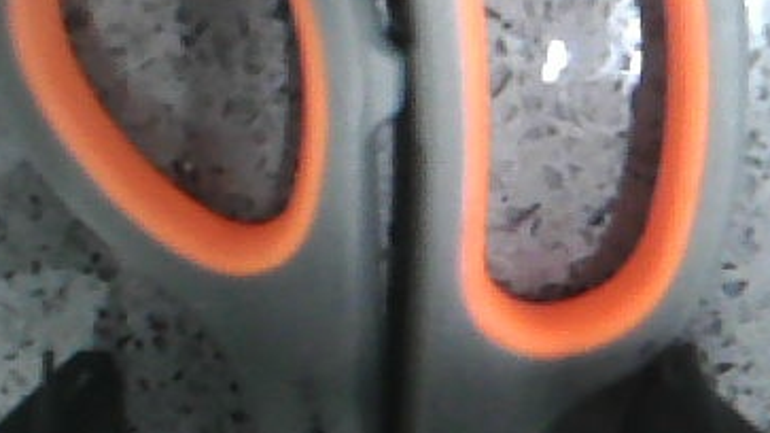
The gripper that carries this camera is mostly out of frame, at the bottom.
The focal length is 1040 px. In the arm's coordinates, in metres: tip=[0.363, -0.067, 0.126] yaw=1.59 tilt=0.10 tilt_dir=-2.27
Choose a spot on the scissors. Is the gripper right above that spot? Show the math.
Scissors: at (404, 408)
Spot straight below the gripper: (380, 421)
Error right in the picture: about 0.002 m
Error up in the picture: about 0.001 m
Picture right, in the arm's axes = (cos(yaw), sin(yaw)) = (cos(1.59), sin(1.59)) = (-0.019, 1.000)
Picture up, in the arm's axes = (-sin(yaw), cos(yaw)) = (-1.000, -0.019)
Move = error right * picture right + error up * picture up = 0.002 * (-0.019, 1.000) + 0.001 * (-1.000, -0.019) = (-0.001, 0.002) m
New position = tip + move = (0.363, -0.067) + (-0.001, 0.002) = (0.362, -0.065) m
Length of the move = sqrt((-0.001)^2 + 0.002^2) = 0.002 m
Lined up (within 0.02 m)? 0.002 < 0.02, so yes
